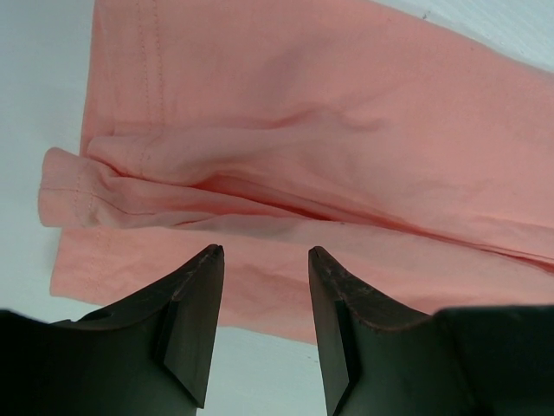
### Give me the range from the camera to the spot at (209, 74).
I'd estimate 15.8 cm.

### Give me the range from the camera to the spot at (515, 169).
I'd estimate 18.5 cm.

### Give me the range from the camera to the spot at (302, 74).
I'd estimate 15.9 cm.

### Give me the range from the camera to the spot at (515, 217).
I'd estimate 19.9 cm.

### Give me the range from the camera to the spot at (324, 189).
I'd estimate 18.2 cm.

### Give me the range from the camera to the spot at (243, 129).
I'd estimate 15.7 cm.

